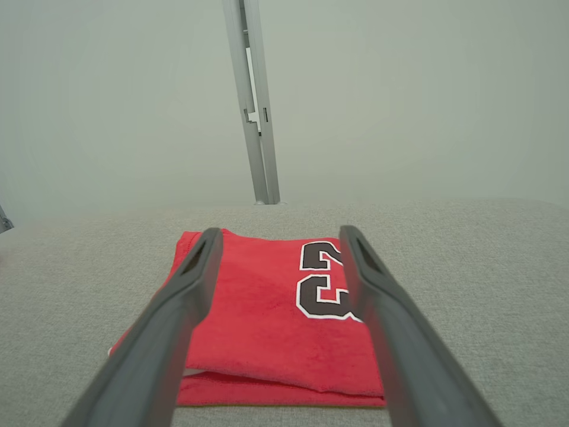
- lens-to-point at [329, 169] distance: 0.796 metres.
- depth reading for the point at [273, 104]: 0.738 metres.
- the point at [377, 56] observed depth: 0.663 metres.
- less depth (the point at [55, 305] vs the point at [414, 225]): The point at [55, 305].
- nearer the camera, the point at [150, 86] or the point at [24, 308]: The point at [24, 308].
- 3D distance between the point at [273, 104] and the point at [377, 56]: 0.260 metres.
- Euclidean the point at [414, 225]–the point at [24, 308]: 0.500 metres.
